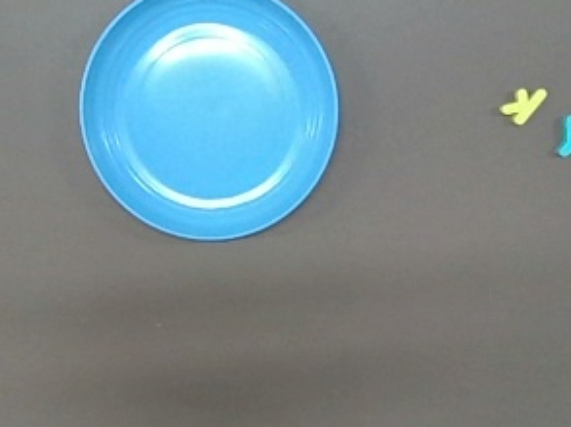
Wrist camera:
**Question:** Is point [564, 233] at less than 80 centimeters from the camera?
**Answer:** yes

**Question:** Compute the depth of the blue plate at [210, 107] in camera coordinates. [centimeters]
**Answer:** Somewhere near 59.3 centimeters.

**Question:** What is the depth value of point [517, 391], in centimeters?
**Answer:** 65.3 centimeters or so.

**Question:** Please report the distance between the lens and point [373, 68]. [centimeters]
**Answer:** 60.2 centimeters or so.

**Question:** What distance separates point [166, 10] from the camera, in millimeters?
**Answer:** Maybe 575 millimeters.

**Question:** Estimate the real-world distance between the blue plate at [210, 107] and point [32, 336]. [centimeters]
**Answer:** 24.5 centimeters

